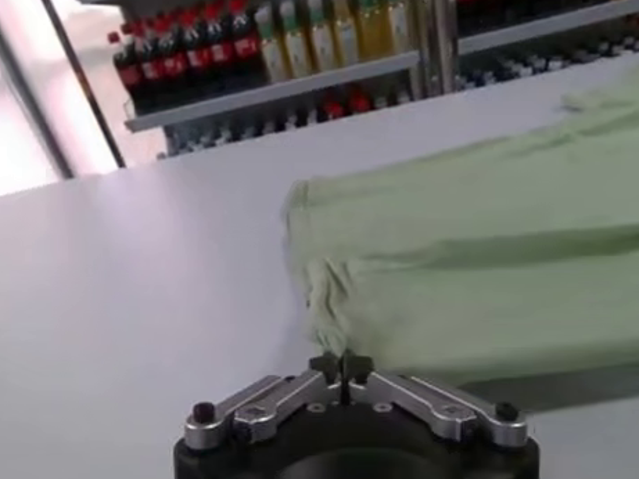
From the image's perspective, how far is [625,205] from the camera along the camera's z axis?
0.322 m

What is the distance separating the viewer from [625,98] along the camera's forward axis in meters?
0.481

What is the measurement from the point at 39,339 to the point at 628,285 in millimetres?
428

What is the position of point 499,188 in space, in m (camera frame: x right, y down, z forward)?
(0.153, -0.043, 0.393)

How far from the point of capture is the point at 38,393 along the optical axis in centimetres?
31.9

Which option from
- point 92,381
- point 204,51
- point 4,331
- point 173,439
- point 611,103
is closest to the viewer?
point 173,439

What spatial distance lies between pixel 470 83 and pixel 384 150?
3.286ft

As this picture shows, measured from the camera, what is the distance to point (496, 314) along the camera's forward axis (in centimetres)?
25.6

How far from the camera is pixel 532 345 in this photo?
0.253 meters

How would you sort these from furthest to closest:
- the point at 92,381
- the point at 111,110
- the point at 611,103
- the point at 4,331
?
the point at 111,110 → the point at 611,103 → the point at 4,331 → the point at 92,381

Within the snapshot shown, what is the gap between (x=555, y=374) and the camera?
0.814ft

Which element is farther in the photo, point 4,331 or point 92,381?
point 4,331

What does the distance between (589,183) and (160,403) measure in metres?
0.358

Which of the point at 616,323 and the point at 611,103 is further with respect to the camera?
the point at 611,103

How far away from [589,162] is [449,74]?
0.903 metres

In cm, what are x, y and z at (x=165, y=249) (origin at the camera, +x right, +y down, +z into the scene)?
(-15.6, 1.1, 45.9)

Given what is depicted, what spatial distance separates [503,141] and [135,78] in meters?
1.181

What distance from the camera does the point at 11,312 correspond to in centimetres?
42.2

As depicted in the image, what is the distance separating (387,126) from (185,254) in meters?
0.321

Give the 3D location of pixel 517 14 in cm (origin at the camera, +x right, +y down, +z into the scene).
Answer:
(54.3, -61.6, 127.1)

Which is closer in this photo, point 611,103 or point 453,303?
point 453,303

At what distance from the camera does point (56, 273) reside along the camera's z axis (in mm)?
466

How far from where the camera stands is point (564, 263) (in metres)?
0.285
